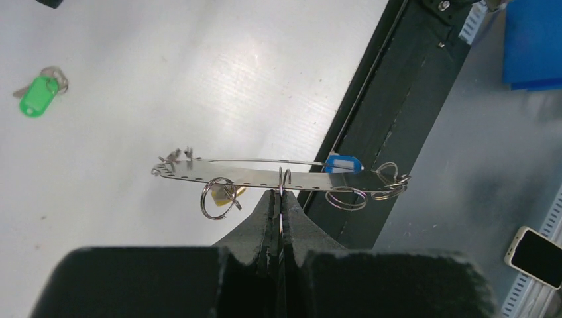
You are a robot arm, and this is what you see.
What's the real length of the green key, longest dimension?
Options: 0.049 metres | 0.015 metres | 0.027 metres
0.049 metres
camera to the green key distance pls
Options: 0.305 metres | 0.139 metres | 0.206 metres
0.305 metres
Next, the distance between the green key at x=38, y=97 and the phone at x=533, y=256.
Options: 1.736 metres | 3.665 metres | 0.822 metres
0.822 metres
